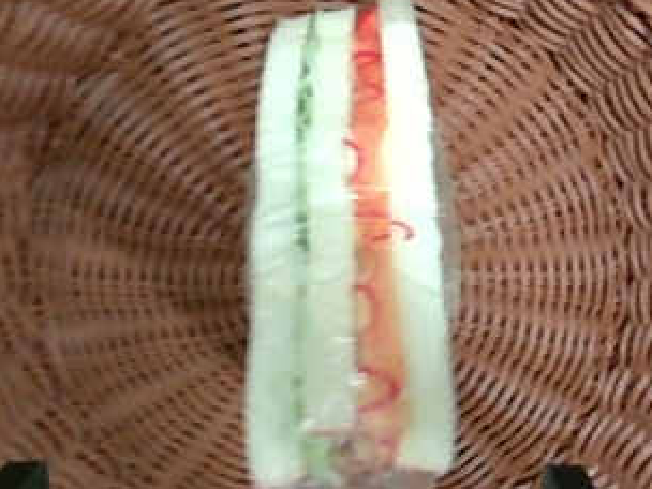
Out of the basket at (56,69) and the sandwich at (342,262), closest to the camera is the sandwich.
Measured from the camera, pixel (256,402) is 194mm away.
Between pixel (393,267) and pixel (243,28), the lens is nearest to pixel (393,267).
The z-distance from the camera to pixel (354,110) is 232mm.
